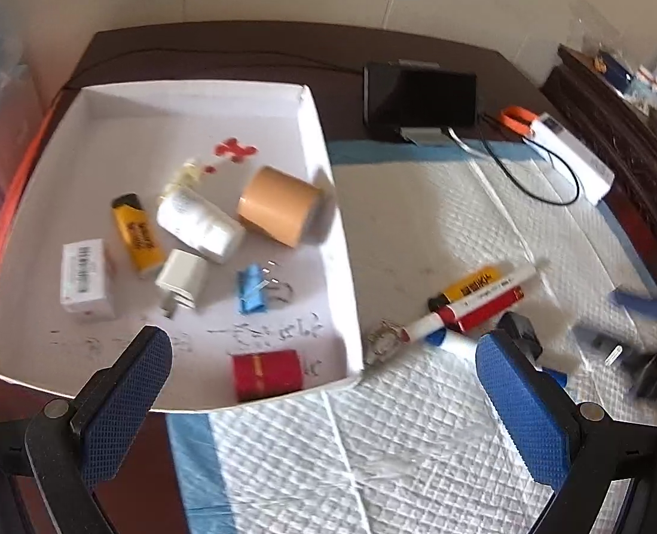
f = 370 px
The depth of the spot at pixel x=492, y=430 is 23.3 cm.
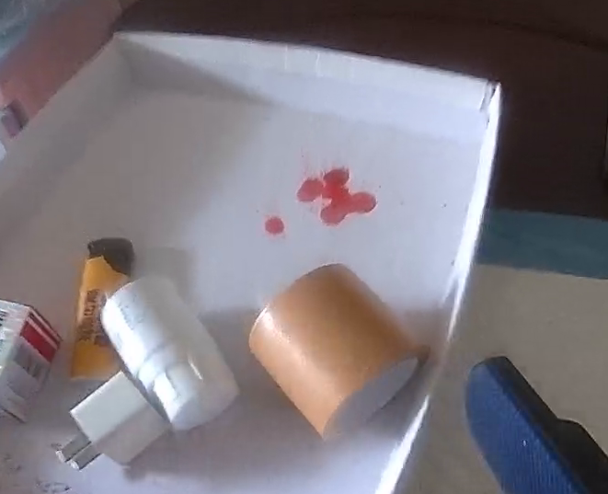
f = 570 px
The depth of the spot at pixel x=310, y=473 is 20.8 cm.
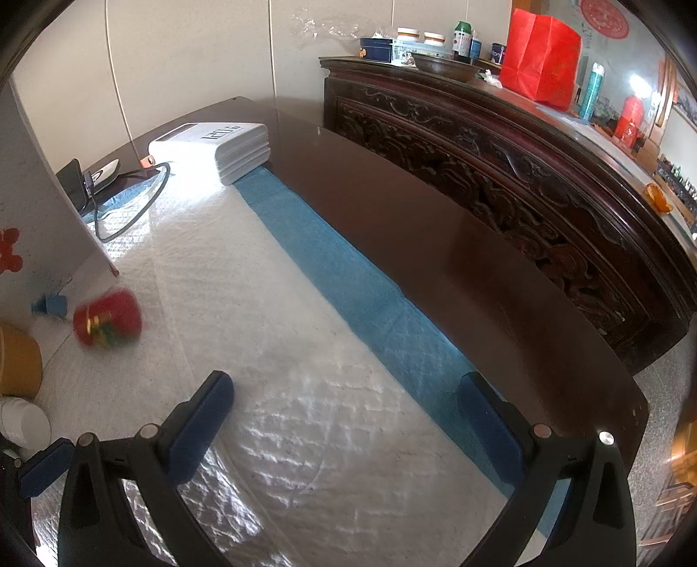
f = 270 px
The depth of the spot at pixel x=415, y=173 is 51.5 cm.
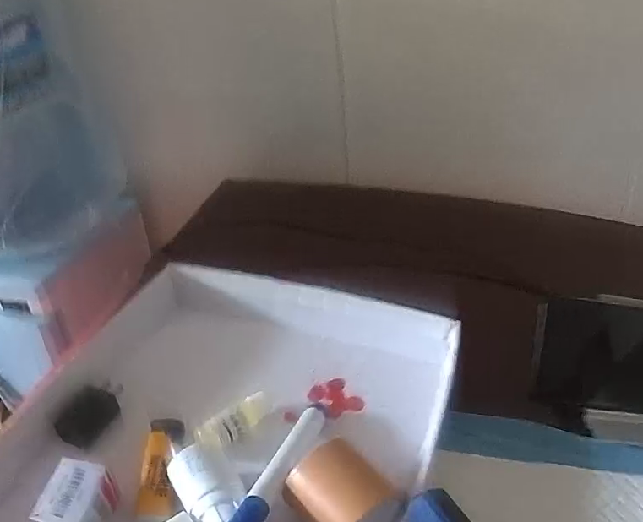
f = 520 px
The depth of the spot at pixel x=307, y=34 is 60.6 cm.
